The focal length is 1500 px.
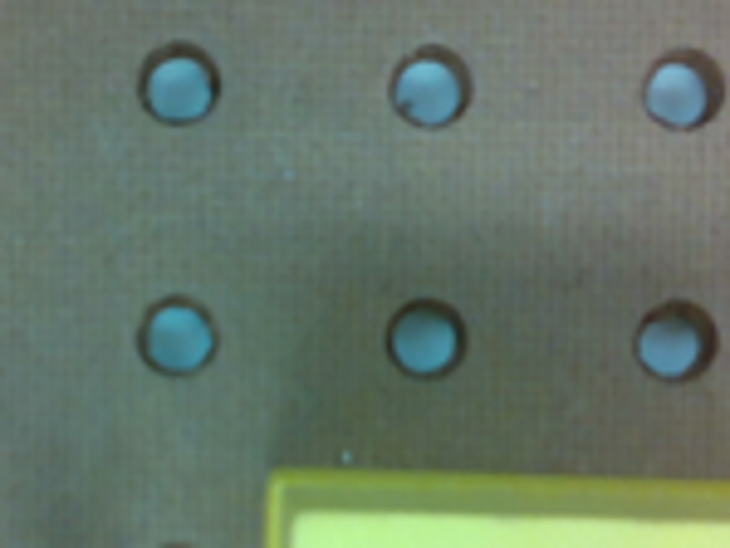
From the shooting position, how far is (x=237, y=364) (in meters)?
0.151

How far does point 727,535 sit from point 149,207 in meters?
0.063

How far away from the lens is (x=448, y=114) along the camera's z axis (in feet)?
0.516

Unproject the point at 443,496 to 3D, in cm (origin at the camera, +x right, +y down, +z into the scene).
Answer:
(0.7, 2.0, 13.6)

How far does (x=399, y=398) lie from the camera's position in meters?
0.153

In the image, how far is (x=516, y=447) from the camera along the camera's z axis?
0.154m

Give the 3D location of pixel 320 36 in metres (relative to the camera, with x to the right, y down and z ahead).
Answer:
(-0.005, -0.024, 0.153)

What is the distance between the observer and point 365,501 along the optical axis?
5.12 inches

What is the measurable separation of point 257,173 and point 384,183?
0.042 feet

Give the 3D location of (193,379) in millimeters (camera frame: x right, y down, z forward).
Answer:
(-17, 11, 150)

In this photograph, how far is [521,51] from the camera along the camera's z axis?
155 millimetres

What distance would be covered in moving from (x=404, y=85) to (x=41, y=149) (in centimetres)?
3.8

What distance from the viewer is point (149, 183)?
0.150m

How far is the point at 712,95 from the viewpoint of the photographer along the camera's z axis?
160 millimetres

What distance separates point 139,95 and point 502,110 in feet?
0.120

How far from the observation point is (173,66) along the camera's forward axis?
0.502ft

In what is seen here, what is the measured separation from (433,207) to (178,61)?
0.098 feet

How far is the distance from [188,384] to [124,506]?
0.046ft
